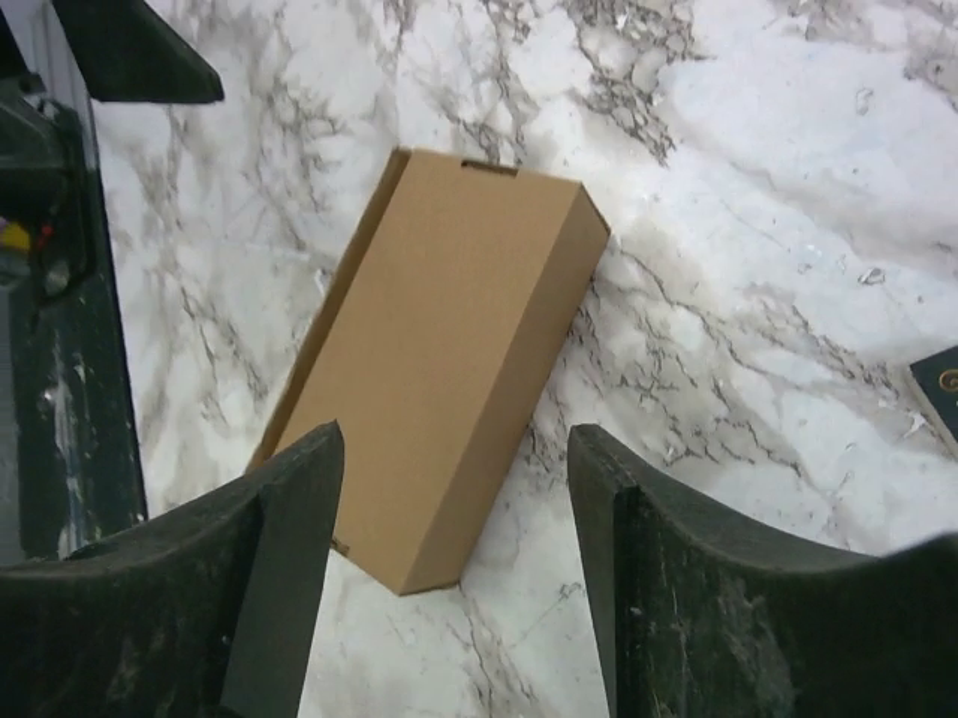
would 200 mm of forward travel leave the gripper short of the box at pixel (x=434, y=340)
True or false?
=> false
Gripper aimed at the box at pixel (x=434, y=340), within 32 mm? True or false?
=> false
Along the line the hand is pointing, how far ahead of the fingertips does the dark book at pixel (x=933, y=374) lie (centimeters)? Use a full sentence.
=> The dark book at pixel (x=933, y=374) lies ahead of the gripper tips, along the gripper axis, by 4.5 cm.
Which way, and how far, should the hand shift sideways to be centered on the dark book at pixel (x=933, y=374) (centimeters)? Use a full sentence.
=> Measured left/right from the fingertips, the dark book at pixel (x=933, y=374) sits 16.8 cm right.
